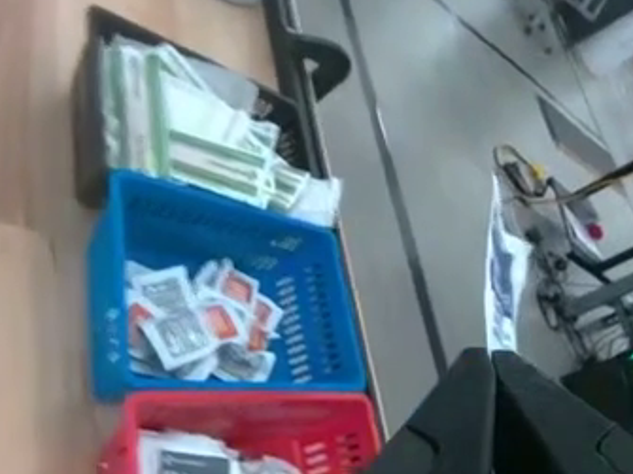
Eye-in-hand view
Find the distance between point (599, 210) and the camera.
The depth is 3468 millimetres.
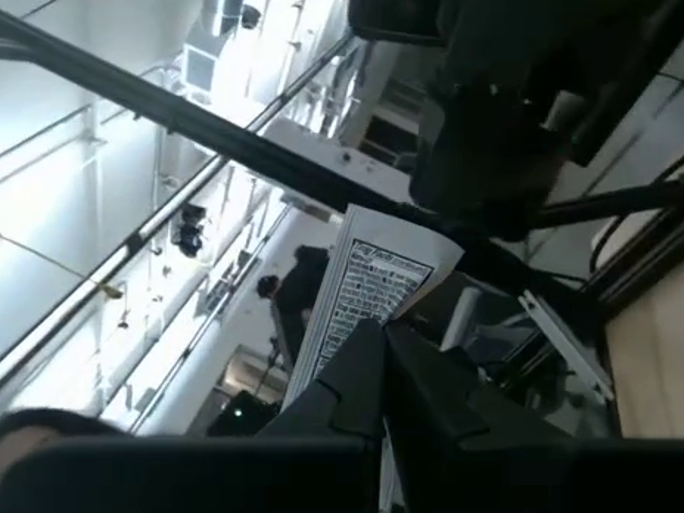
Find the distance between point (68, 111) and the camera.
The depth is 3233 millimetres.
